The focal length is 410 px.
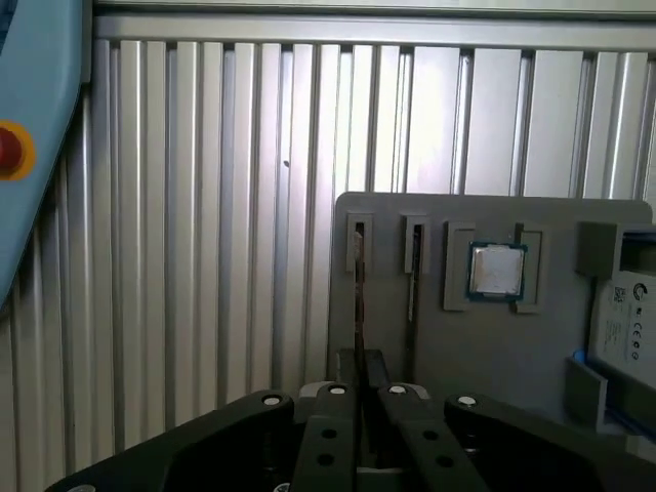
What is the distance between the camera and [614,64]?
0.847 ft

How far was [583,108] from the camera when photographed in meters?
0.263

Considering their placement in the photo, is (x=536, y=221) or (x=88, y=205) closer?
(x=536, y=221)

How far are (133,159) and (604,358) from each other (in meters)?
0.336

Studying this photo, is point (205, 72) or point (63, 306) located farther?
point (63, 306)

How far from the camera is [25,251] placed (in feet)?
0.962

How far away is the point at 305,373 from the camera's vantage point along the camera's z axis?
291mm

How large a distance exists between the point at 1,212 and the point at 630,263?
38.5cm

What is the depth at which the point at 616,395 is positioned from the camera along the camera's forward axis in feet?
0.781

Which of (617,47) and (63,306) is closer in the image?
(617,47)

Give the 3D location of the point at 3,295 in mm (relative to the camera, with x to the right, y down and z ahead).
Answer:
(-219, 30, 269)

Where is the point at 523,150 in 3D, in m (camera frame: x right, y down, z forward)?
(0.129, -0.067, 0.267)

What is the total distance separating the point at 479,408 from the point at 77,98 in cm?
28.9

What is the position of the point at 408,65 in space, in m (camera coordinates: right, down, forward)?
(0.053, -0.123, 0.267)

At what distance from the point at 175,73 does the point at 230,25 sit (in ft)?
0.163

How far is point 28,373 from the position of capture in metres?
0.304

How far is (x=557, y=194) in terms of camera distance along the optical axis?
26.8 centimetres

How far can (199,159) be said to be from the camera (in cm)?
28.1

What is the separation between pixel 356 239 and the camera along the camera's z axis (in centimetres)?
25.2

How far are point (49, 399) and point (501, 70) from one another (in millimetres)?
402

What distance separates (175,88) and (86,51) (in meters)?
0.057
